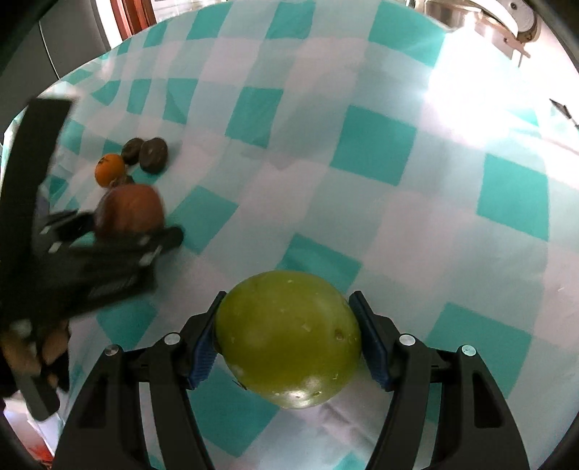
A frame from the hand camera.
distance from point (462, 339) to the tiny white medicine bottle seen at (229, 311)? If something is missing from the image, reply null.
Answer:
null
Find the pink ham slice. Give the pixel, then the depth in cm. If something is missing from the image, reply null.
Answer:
null
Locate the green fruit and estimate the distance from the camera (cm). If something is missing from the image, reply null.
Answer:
(290, 338), 7.6cm
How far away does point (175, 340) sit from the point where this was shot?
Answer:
7.1cm
